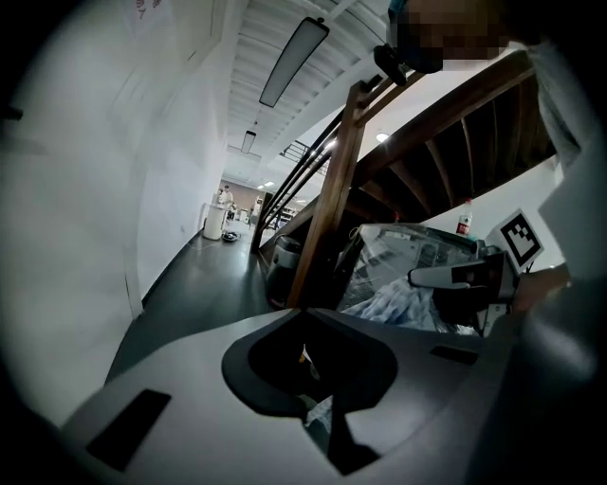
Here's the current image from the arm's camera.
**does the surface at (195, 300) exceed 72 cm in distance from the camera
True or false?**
True.

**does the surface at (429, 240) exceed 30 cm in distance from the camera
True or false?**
True.

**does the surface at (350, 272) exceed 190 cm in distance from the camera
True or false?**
False.

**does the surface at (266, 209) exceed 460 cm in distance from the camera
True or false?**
False.

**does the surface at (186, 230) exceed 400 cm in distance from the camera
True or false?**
False.

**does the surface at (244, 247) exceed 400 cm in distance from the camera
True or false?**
False.

